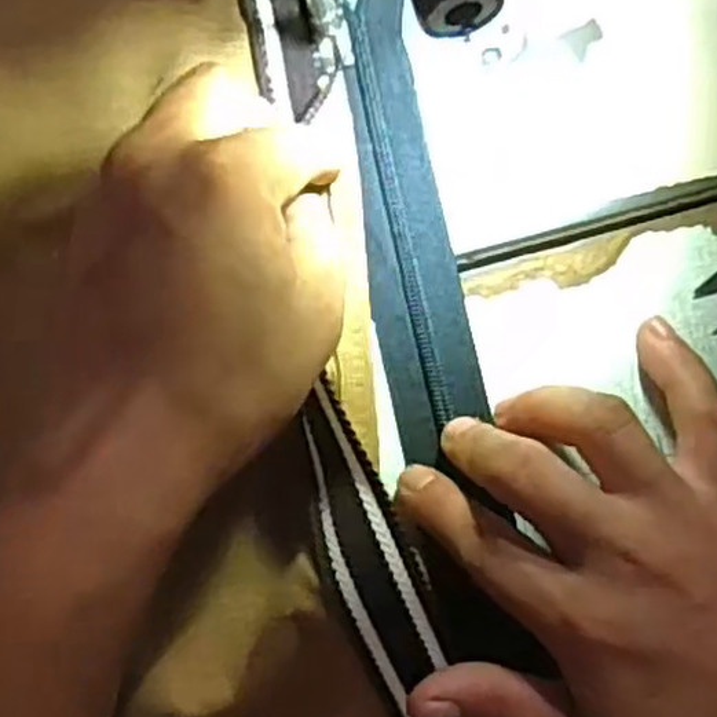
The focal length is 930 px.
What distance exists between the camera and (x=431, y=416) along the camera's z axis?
310 mm

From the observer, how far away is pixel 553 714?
0.261m

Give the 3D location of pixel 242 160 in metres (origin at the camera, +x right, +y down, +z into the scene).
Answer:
(-0.029, -0.049, 0.247)

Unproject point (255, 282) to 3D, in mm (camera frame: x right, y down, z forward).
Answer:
(-26, -18, 240)

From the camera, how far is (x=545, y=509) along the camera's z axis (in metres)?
0.255

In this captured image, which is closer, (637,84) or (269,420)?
(269,420)

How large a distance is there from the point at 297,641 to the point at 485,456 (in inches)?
3.29

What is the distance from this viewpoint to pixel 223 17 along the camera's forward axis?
34.4 centimetres

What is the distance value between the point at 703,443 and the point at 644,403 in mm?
32

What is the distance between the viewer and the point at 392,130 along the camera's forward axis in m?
0.327

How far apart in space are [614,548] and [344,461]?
0.267 ft

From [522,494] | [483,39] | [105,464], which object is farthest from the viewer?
[483,39]

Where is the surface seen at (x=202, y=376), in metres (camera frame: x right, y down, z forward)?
(-0.039, 0.005, 0.238)

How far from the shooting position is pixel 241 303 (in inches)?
9.42

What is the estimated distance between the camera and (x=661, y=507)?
0.257m

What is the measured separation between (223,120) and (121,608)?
0.457 feet

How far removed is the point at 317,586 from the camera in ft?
0.899

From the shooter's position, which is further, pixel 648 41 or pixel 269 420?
pixel 648 41

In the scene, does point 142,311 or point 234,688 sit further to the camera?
point 234,688

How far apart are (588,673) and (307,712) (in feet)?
0.328

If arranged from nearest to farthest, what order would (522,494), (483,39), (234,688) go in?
1. (522,494)
2. (234,688)
3. (483,39)

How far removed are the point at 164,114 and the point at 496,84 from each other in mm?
120

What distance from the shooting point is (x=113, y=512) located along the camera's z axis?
0.232 meters
